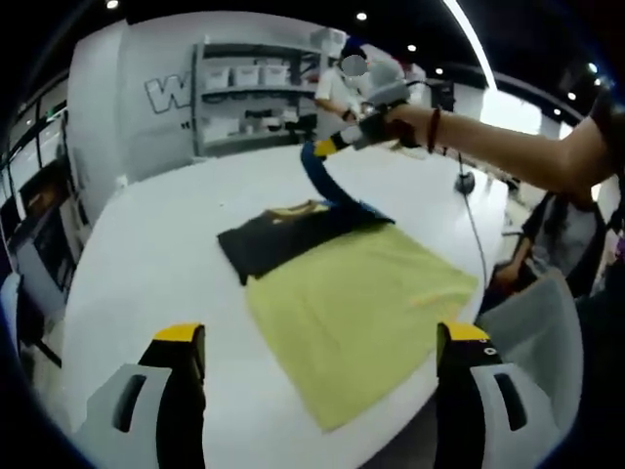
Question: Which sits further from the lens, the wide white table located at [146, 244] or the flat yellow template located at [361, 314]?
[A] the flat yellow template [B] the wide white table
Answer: B

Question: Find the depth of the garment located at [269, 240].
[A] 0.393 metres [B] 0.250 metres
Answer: A

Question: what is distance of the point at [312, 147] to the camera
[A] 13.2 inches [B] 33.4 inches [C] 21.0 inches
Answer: A

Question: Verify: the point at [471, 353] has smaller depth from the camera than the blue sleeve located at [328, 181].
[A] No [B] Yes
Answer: B

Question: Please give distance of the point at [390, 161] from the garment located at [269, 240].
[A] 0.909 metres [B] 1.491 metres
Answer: A

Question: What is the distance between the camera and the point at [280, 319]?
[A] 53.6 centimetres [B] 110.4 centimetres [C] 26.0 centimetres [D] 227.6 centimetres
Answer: C

